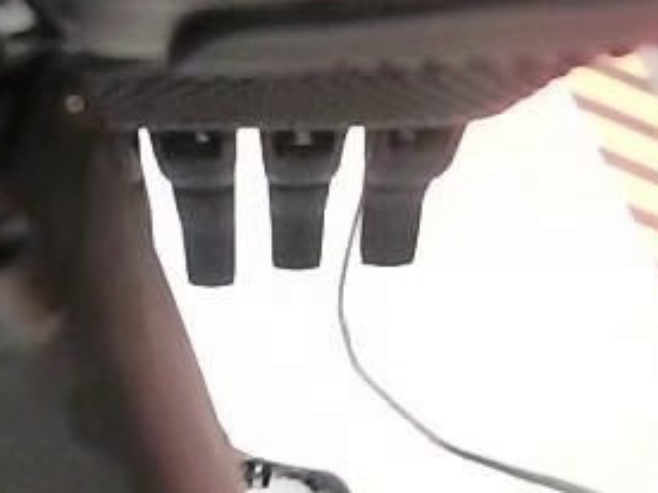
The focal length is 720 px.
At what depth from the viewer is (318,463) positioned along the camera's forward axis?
535 mm

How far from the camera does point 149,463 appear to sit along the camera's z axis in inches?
2.37

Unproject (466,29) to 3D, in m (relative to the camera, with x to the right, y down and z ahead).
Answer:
(0.010, -0.016, 0.058)

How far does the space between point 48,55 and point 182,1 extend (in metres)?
0.012

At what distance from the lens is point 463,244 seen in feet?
1.966

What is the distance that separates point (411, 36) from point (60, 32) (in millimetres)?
26

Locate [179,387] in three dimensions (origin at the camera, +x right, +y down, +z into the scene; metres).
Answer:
(-0.014, 0.013, 0.066)

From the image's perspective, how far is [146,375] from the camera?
0.196 feet

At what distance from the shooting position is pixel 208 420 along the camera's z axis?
0.076 m

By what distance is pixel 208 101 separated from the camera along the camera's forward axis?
0.070 meters

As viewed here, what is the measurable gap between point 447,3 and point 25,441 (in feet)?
0.147

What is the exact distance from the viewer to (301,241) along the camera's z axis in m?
0.158

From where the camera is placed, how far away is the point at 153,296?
62mm

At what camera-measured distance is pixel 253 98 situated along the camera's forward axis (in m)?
0.072

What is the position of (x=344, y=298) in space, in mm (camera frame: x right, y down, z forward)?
(11, 42, 578)
